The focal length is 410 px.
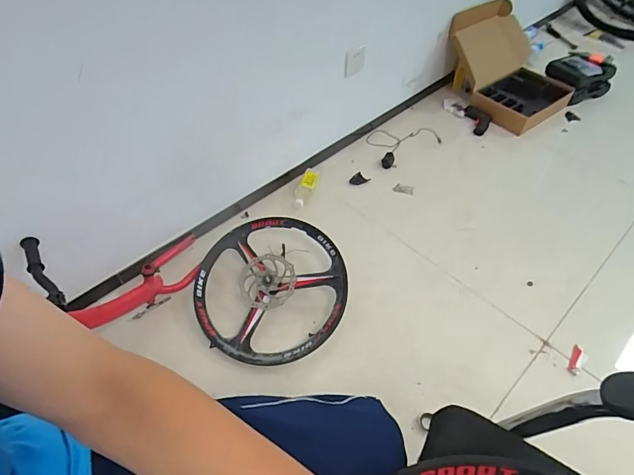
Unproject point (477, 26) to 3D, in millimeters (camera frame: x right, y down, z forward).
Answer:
(657, -865, 1697)

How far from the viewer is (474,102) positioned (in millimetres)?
1723

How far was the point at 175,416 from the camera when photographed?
11.37 inches

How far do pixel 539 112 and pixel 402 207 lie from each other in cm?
80.1

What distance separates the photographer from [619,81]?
2015 millimetres

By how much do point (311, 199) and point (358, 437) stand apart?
0.98 meters

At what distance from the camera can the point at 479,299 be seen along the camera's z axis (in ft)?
3.81

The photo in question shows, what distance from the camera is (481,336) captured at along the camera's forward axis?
1092mm

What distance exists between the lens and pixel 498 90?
5.896 feet

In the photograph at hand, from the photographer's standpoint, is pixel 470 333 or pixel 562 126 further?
pixel 562 126

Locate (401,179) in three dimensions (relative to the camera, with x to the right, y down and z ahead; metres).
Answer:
(0.305, -0.209, 1.490)

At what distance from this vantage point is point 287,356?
100.3 cm

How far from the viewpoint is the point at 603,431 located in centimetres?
98.6

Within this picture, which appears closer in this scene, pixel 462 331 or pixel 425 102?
pixel 462 331

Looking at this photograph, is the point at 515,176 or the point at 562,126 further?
the point at 562,126

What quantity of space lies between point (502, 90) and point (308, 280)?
1.32 m

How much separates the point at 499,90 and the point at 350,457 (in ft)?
5.80

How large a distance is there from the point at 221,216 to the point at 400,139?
0.81 m

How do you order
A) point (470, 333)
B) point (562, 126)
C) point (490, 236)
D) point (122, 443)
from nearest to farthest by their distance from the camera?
1. point (122, 443)
2. point (470, 333)
3. point (490, 236)
4. point (562, 126)

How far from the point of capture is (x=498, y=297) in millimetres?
1165

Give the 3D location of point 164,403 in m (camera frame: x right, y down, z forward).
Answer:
(-0.110, 0.120, 0.288)

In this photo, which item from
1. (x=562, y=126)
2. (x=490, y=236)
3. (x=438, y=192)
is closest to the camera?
(x=490, y=236)

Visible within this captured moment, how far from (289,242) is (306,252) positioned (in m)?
0.06
